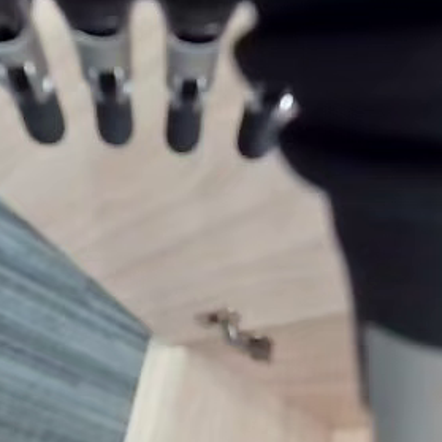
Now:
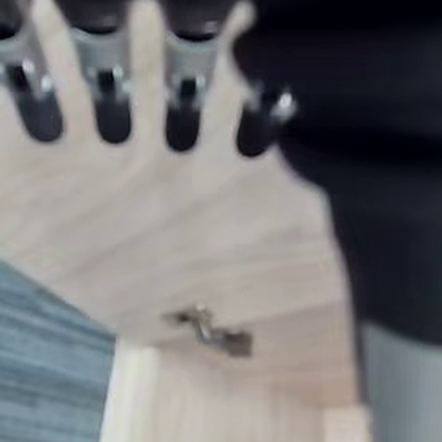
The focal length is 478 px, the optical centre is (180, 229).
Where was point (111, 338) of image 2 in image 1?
[145, 336]
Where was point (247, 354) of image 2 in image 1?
[268, 360]
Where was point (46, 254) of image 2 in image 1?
[104, 251]
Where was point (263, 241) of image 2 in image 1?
[291, 251]
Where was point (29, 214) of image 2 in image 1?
[97, 215]
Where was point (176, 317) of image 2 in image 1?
[207, 317]
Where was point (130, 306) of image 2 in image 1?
[168, 305]
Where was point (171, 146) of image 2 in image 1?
on the gripper
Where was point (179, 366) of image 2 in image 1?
[204, 367]
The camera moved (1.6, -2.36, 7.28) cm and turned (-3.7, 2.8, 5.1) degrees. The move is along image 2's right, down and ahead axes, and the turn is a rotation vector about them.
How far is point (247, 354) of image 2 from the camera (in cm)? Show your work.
In image 1: (268, 360)
Lens distortion: small
Corrected for the turn = (268, 360) rotated by (3.7, -2.8, -5.1) degrees = (253, 319)
Parallax in y = 319 - 354 = -35 px
Pixels from centre = 319 - 229 = 90 px
Depth = (focal length * move down - pixels from centre * move ahead) / parallax = (478 * (-2.36) - 90 * 7.28) / (-35) = (-1128.08 - 655.2) / (-35) = -1783.28 / (-35) = 51.0 cm
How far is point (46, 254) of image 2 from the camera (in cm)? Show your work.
In image 1: (104, 251)
Lens distortion: small
Corrected for the turn = (104, 251) rotated by (3.7, -2.8, -5.1) degrees = (81, 228)
Parallax in x = 81 - 46 = 35 px
Pixels from centre = 81 - 180 = -99 px
Depth = (focal length * move right - pixels from centre * move ahead) / parallax = (478 * 1.6 - (-99) * 7.28) / 35 = (764.8 - (-720.72)) / 35 = 1485.52 / 35 = 42.4 cm
